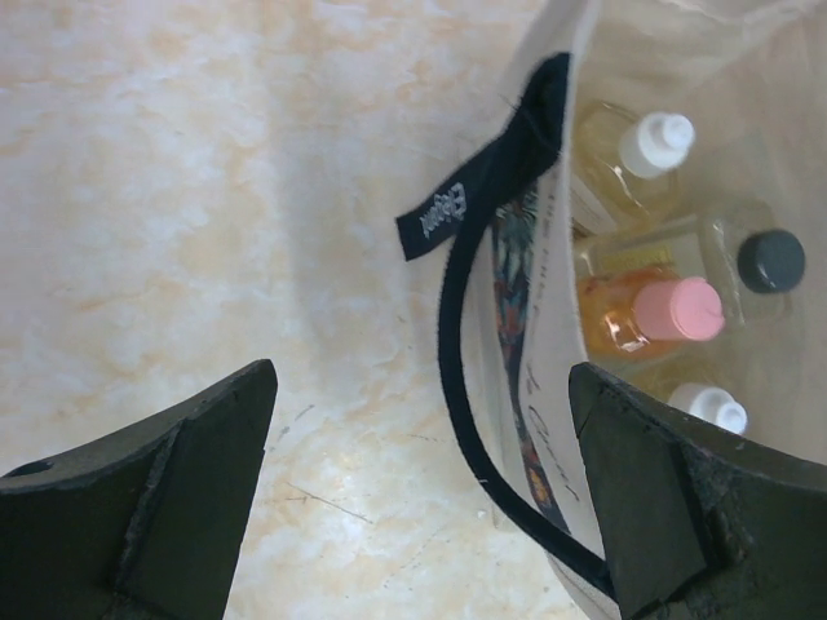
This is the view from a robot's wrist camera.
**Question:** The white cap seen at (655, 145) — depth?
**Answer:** Close to 262 mm.

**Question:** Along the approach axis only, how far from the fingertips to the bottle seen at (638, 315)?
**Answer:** The bottle seen at (638, 315): 91 mm.

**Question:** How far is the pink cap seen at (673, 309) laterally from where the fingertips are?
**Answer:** Approximately 120 mm right.

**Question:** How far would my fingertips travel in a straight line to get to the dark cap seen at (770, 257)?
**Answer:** About 232 mm.

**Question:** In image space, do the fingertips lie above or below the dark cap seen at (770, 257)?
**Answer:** In the frame, the fingertips are below the dark cap seen at (770, 257).

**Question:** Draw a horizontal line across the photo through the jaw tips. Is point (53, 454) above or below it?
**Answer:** Point (53, 454) appears below the jaw tips in the photo.

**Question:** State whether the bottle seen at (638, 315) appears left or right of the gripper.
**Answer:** I'd say right.

